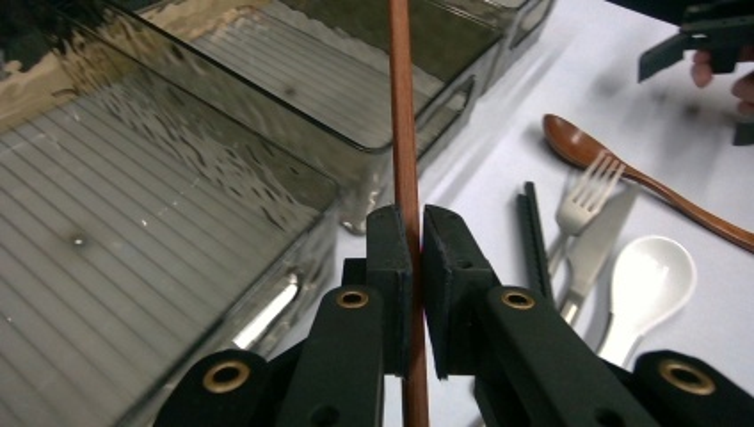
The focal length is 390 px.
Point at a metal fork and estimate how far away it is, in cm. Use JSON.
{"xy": [582, 201], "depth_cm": 27.6}
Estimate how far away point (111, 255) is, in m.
0.214
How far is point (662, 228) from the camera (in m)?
0.273
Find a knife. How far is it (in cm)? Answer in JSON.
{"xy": [589, 251], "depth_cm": 24.9}
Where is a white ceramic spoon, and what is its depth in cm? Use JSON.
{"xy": [653, 271], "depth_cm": 23.4}
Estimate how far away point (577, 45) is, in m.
0.406
